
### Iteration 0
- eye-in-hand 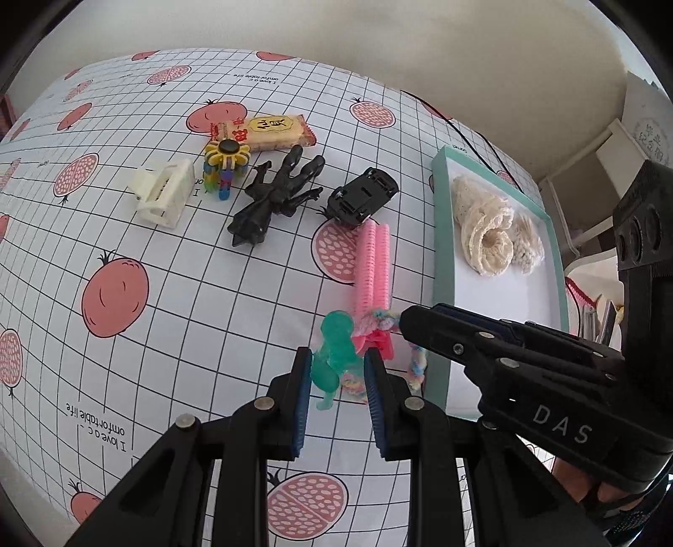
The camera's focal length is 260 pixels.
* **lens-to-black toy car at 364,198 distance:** 7.9 inches
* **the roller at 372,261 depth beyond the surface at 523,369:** 5.0 inches
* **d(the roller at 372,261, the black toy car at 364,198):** 2.2 inches
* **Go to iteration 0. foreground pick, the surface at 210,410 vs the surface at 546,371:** the surface at 546,371

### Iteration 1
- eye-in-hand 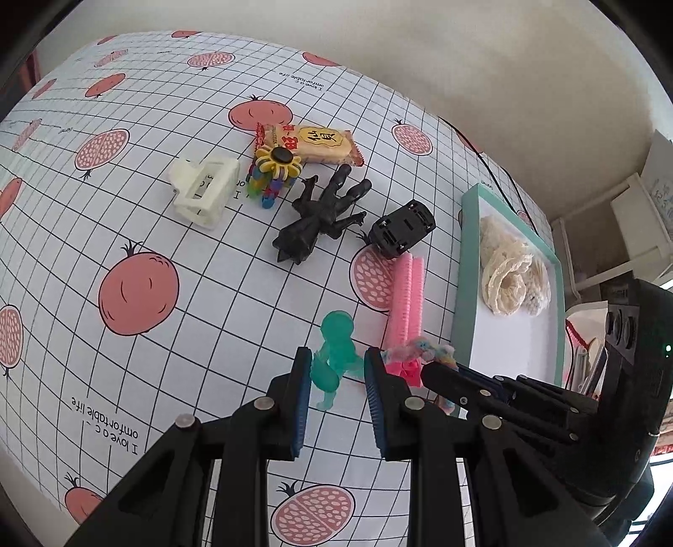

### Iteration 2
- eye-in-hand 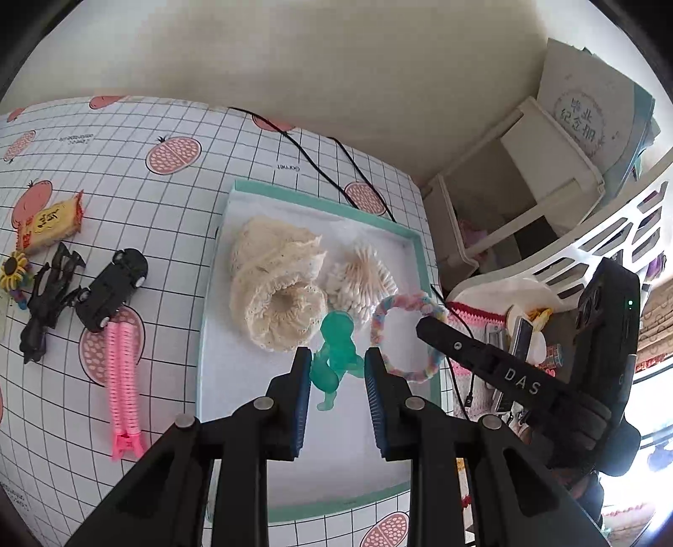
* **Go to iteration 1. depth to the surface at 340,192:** 9.0 inches

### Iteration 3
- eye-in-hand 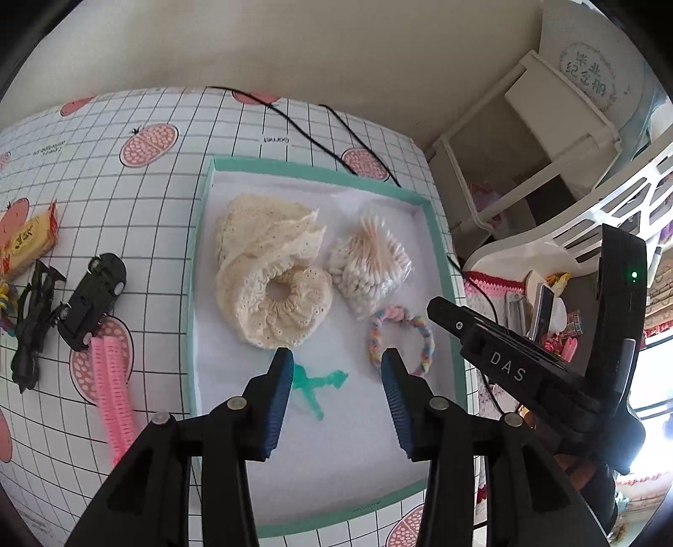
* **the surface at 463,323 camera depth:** 6.2 inches
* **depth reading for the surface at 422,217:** 10.9 inches
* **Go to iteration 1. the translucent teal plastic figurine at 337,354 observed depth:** 5.0 inches
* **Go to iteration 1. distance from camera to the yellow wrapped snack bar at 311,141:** 8.0 inches
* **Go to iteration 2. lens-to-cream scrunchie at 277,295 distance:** 8.5 inches
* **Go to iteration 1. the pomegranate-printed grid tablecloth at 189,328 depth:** 6.2 inches
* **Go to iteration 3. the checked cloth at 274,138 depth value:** 9.9 inches
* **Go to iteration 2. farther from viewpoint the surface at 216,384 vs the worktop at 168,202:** the worktop at 168,202
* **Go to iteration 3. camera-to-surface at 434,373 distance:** 9.4 inches
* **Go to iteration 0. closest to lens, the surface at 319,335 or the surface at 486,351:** the surface at 486,351
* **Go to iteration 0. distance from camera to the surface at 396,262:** 8.8 inches
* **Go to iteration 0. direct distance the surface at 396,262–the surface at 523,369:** 6.6 inches
